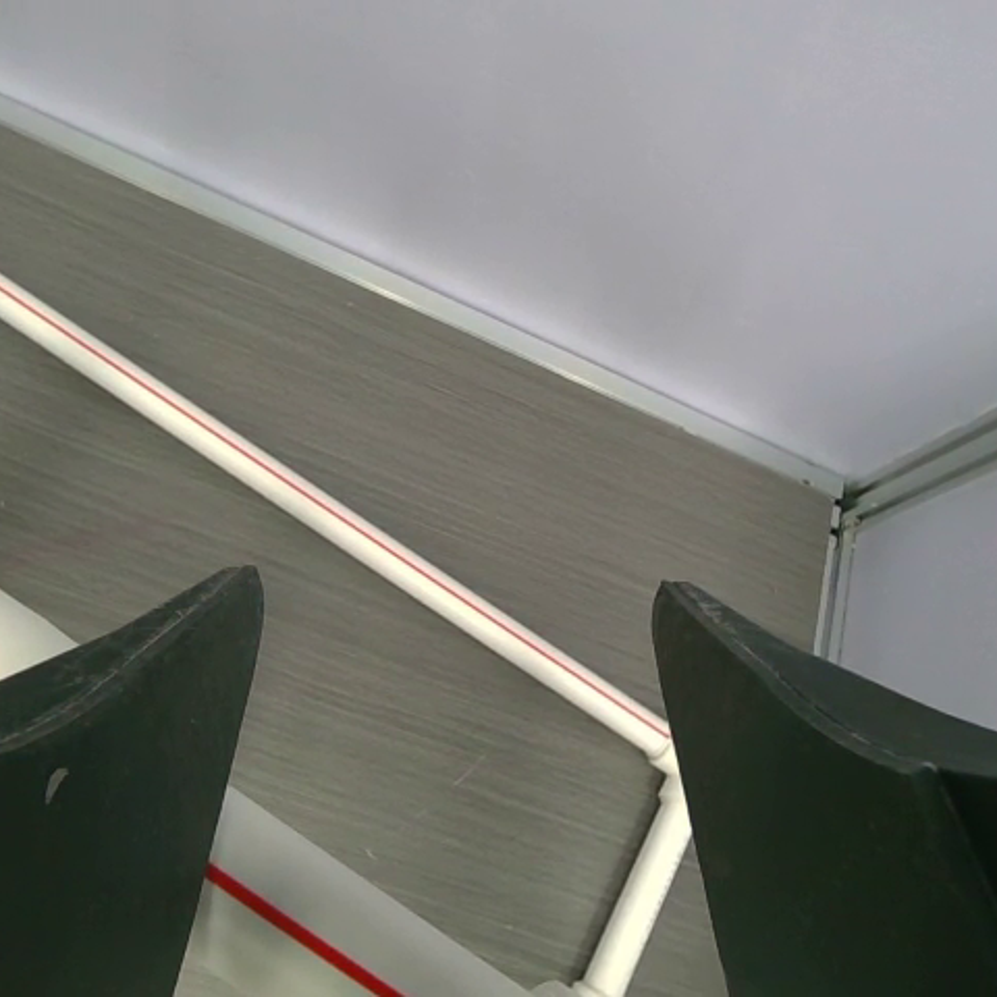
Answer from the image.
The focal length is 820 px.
<question>How far in the gripper's pointing direction does the white pipe at 640,902 lie beyond the fingertips in mm?</question>
<answer>51 millimetres ahead.</answer>
<question>Which way is the white pipe at 640,902 from the gripper, left or right?</question>
<answer>right</answer>
